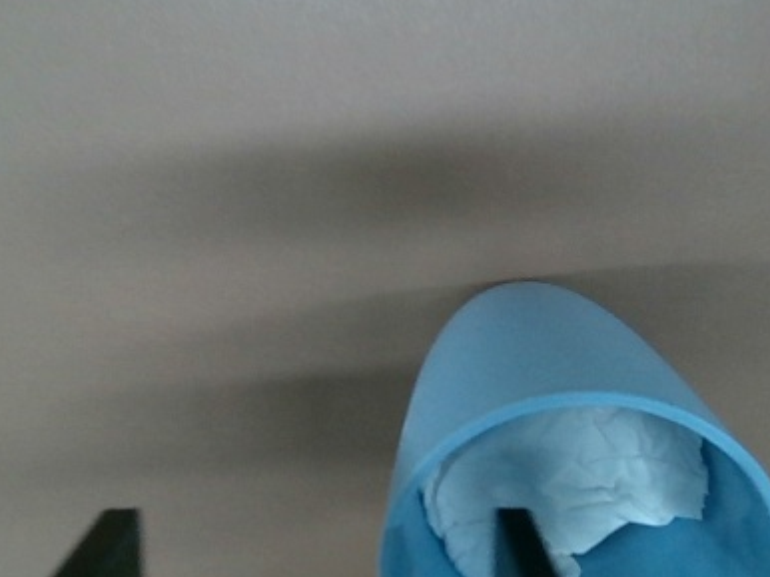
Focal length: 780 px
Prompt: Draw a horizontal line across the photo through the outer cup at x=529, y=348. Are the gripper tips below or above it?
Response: below

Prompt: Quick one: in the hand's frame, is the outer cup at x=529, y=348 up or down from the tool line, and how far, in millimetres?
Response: 39 millimetres up

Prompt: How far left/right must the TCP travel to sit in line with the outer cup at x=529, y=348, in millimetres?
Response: 47 millimetres right

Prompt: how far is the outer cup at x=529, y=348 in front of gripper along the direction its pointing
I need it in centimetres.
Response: approximately 1.1 centimetres

